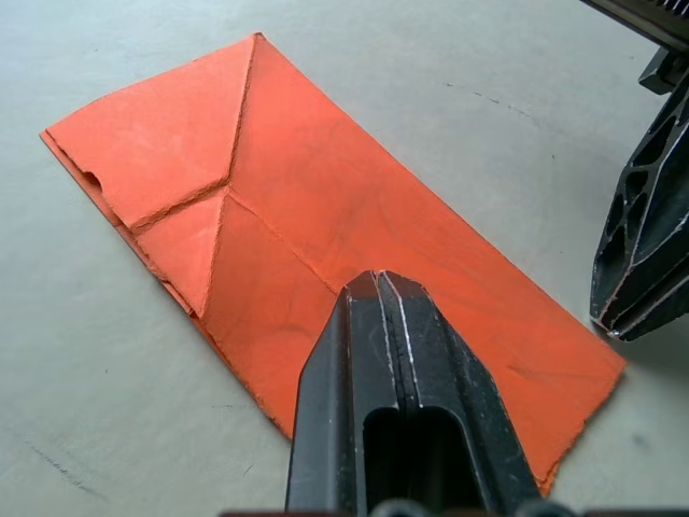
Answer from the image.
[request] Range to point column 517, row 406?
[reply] 9.2 centimeters
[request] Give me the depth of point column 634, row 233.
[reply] 10.2 centimeters
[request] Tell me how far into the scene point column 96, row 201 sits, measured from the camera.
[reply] 10.5 centimeters
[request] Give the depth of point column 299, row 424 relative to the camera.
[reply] 6.0 centimeters
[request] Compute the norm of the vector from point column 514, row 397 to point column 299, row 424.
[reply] 5.5 centimeters
